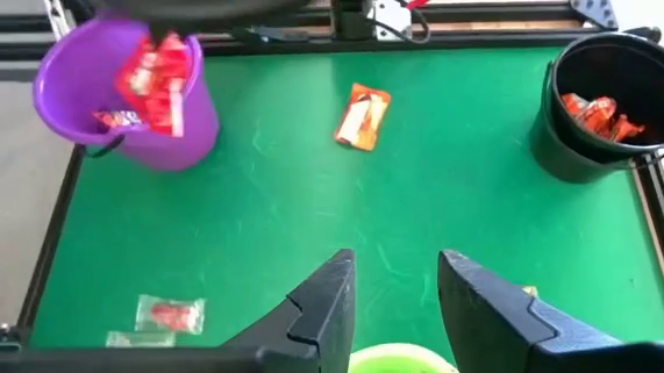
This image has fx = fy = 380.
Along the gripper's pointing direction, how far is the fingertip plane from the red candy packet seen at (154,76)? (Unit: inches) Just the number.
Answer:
11.3
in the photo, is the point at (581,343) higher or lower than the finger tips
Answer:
lower
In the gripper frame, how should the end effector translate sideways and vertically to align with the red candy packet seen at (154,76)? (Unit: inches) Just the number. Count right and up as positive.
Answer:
(-8.6, 1.8)
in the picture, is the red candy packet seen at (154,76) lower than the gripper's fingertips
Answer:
no
